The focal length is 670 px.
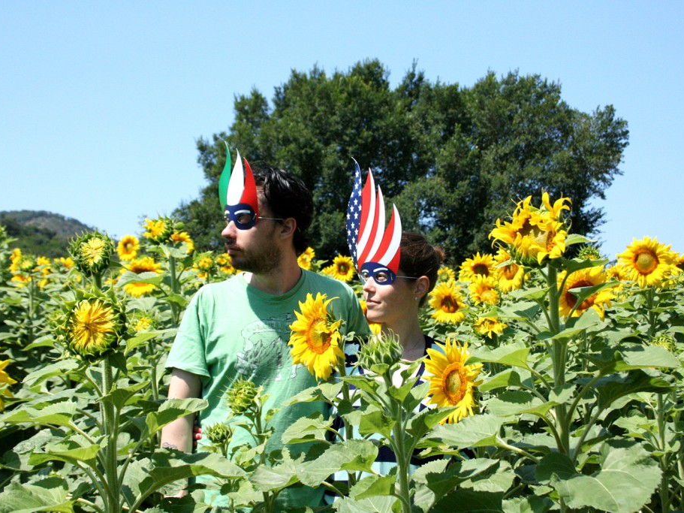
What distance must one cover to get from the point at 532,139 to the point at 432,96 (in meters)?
5.49

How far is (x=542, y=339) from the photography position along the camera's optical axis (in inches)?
65.6

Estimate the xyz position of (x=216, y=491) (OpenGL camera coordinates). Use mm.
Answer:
(-473, -885, -2507)

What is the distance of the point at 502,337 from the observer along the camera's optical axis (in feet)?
9.94

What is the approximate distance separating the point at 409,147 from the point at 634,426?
2891 cm

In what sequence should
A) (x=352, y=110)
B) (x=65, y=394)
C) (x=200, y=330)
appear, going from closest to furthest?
(x=65, y=394), (x=200, y=330), (x=352, y=110)

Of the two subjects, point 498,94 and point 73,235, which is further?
point 498,94

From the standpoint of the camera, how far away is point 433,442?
171 centimetres

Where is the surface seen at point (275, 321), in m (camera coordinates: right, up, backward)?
(-0.29, -0.28, -2.89)

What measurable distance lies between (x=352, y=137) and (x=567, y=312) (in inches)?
1097

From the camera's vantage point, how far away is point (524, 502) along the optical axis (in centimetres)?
167

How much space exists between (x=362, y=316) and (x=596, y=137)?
30.1 m

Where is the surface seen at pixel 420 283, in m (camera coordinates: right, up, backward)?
(0.39, -0.13, -3.29)

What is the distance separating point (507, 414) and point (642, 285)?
2729 millimetres

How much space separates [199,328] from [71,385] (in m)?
1.91

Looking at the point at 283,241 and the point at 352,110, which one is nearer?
the point at 283,241

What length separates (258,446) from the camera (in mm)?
2135

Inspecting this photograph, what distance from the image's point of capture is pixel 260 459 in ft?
7.36

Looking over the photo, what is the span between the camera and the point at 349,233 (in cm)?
314

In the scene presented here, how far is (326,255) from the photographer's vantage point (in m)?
26.9

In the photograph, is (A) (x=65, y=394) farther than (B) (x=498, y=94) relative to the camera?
No

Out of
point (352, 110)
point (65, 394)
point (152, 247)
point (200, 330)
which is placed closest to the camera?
point (65, 394)

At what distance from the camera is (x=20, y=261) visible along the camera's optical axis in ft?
24.2
